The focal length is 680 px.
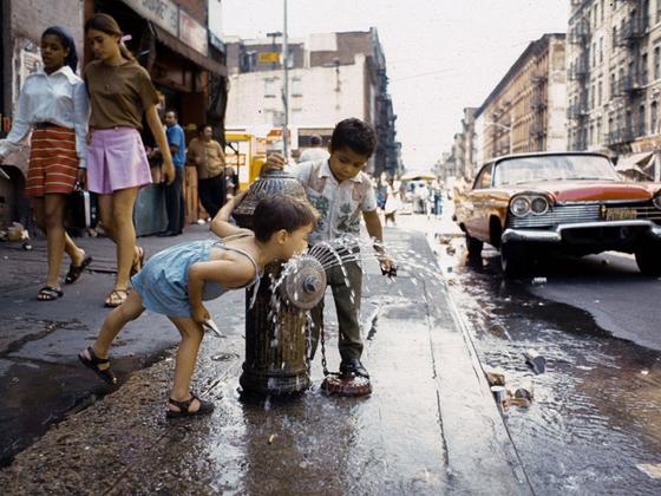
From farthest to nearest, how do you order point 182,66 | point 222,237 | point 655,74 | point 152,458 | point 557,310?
point 655,74 > point 182,66 > point 557,310 > point 222,237 > point 152,458

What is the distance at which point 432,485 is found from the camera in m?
2.28

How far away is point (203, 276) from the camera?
8.73ft

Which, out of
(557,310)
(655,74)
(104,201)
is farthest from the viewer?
(655,74)

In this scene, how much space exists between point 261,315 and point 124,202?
1.96 meters

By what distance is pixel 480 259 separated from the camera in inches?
425

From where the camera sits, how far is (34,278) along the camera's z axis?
567 cm

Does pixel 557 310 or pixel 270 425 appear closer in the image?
pixel 270 425

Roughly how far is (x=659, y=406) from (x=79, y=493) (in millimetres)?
2707

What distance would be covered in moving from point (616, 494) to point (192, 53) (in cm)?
1211

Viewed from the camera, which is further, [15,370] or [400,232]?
[400,232]

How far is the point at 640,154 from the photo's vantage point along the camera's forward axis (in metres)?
43.7

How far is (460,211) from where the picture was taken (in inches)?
444

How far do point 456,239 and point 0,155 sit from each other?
11939 millimetres

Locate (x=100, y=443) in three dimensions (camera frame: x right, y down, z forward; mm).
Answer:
(-836, 711, 2470)

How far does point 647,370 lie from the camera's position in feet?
13.4

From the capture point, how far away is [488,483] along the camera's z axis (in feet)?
7.58

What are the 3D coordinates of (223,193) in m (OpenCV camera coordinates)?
(-1.96, -1.01, 12.52)

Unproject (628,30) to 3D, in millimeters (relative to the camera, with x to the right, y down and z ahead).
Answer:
(19717, -14415, 45705)

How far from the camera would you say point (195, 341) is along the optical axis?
2.83 meters

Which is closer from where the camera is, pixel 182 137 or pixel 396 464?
pixel 396 464

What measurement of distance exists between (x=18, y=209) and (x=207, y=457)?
6.77m

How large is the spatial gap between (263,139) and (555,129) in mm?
49291
